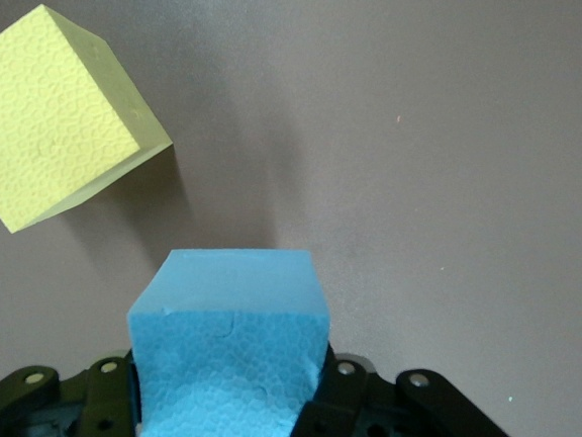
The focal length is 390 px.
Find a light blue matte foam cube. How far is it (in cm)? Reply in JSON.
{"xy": [228, 325], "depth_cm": 11.4}
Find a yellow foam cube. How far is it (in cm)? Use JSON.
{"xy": [43, 118], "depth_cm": 14.2}
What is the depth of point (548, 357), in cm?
23.6
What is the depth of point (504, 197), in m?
0.217
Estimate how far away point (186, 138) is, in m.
0.206
